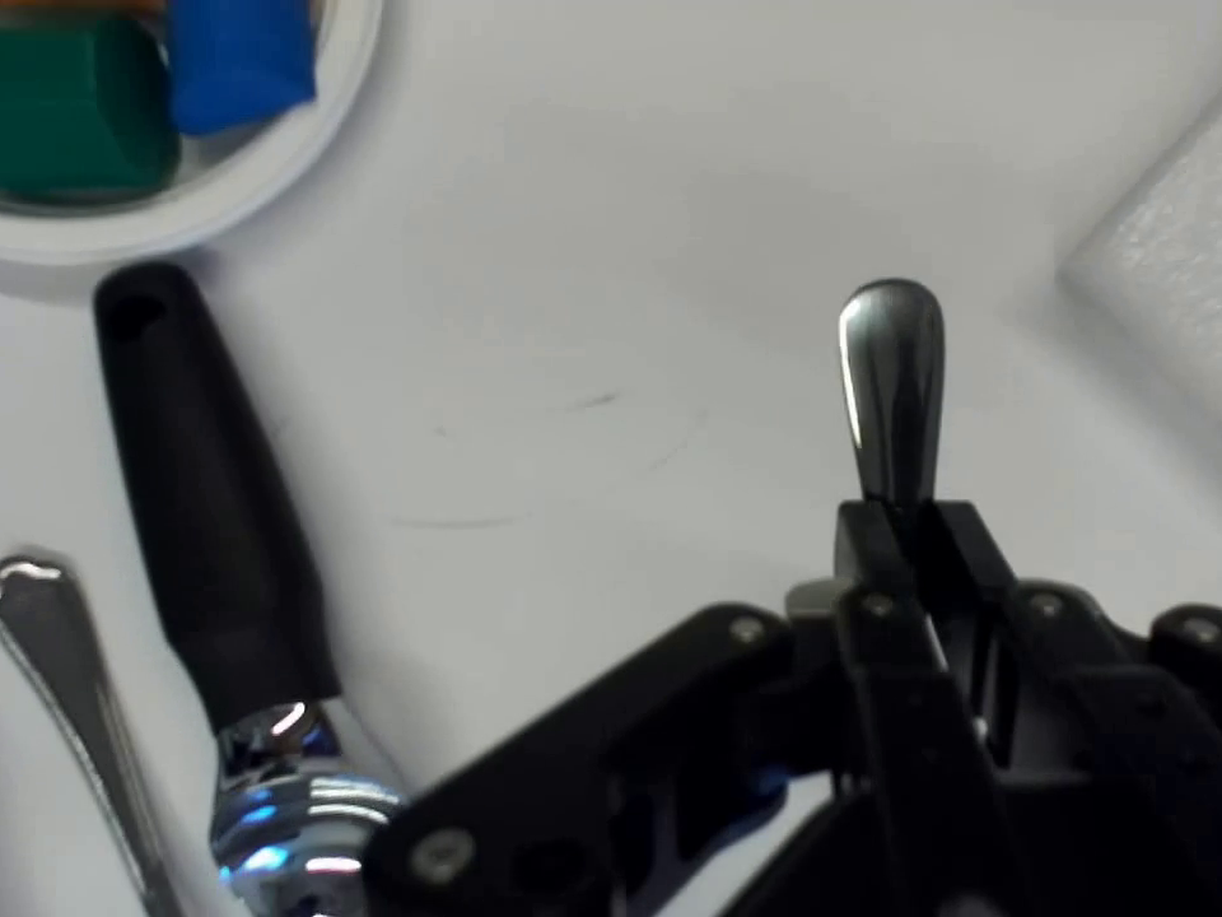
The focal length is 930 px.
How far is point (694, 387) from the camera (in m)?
0.26
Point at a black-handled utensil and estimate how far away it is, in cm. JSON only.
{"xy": [206, 496], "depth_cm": 22.5}
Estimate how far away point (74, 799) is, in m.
0.24
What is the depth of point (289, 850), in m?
0.22
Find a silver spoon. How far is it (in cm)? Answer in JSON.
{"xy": [892, 369], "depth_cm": 17.1}
